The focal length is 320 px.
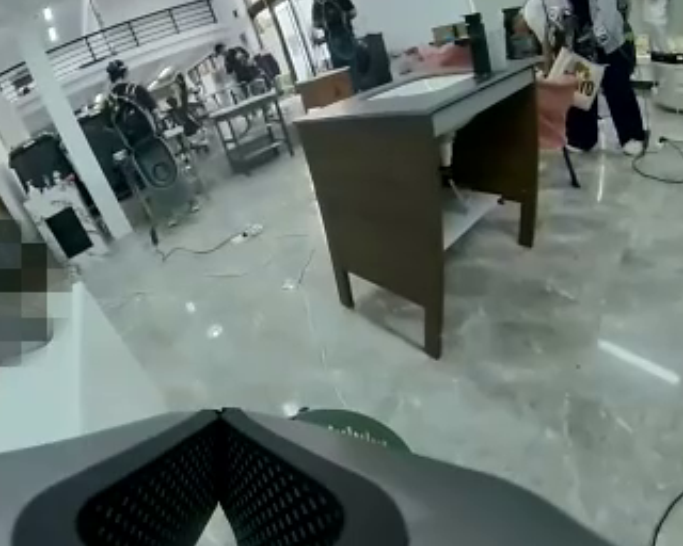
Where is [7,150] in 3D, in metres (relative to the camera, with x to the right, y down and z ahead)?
(-3.686, -1.452, 2.220)

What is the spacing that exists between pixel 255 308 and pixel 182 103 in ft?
11.275

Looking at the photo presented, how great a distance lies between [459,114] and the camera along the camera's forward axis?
0.737 metres

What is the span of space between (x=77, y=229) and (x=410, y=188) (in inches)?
104.88

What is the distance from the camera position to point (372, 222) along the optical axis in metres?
0.958

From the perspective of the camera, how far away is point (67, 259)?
82.14 inches

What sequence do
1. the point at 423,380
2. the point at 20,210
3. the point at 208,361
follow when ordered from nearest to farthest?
the point at 423,380 → the point at 208,361 → the point at 20,210

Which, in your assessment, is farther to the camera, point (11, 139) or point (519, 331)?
point (11, 139)

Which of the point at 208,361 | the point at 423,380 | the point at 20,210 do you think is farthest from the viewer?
the point at 20,210

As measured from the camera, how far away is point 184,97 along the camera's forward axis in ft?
11.202

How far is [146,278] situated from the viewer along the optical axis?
6.025 ft

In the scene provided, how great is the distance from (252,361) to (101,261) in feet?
6.826

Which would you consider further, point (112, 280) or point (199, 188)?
point (199, 188)

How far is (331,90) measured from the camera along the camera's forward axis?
3697 millimetres

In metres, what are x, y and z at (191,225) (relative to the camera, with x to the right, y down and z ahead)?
(-1.212, -0.399, 2.425)

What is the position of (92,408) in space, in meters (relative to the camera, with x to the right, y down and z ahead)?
(-0.405, 0.247, 0.420)

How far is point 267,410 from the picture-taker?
98.3cm

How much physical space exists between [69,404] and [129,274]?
6.183 ft

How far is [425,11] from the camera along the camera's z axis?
13.596 feet

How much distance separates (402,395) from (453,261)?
686 millimetres

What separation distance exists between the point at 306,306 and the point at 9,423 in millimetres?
1126

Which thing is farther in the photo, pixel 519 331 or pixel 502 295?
pixel 502 295

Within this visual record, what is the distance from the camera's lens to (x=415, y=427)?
891 millimetres
